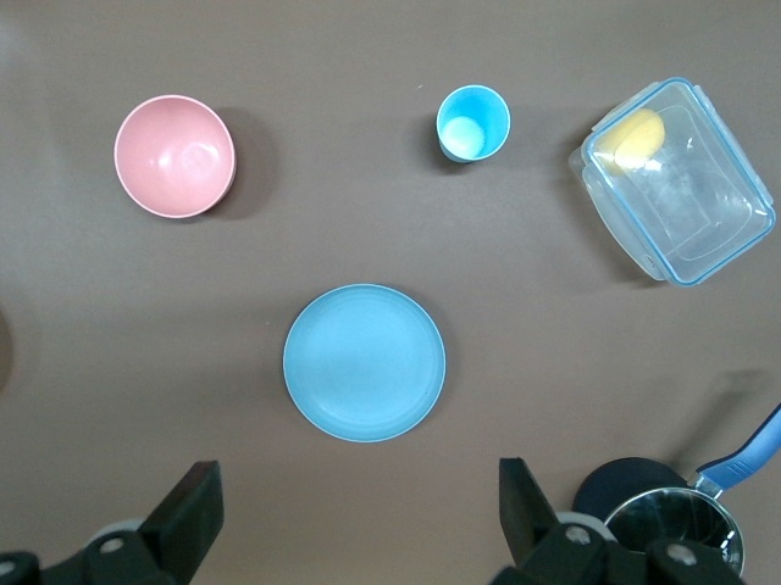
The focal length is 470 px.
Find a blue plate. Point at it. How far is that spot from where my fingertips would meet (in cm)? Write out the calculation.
Where the fingertips would meet: pixel (362, 466), depth ≈ 16.4 cm
Blue plate: pixel (364, 347), depth ≈ 60.0 cm
Forward = object depth - fingertip depth = 60.0 - 16.4 = 43.6 cm
Right of the fingertips ≈ -2.6 cm
Down from the fingertips ≈ 0.8 cm
Straight-line distance = sqrt(forward^2 + right^2 + down^2) = sqrt(43.6^2 + (-2.6)^2 + 0.8^2) = 43.7 cm
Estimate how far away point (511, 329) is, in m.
0.596
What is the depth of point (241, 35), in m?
0.561
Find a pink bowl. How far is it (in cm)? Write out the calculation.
Location: (175, 155)
Edge pixels: (175, 95), (175, 217)
Size in the image = 217 - 95 = 122 px
True size ≈ 13.7 cm
Distance from the camera = focal length * true size / size in the image = 470 * 13.7 / 122 = 52.8 cm
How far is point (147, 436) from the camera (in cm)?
62.2
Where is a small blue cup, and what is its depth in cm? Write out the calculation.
Location: (472, 118)
Edge pixels: (473, 85), (473, 160)
Size in the image = 160 - 85 = 75 px
True size ≈ 8.4 cm
Distance from the camera = focal length * true size / size in the image = 470 * 8.4 / 75 = 52.6 cm
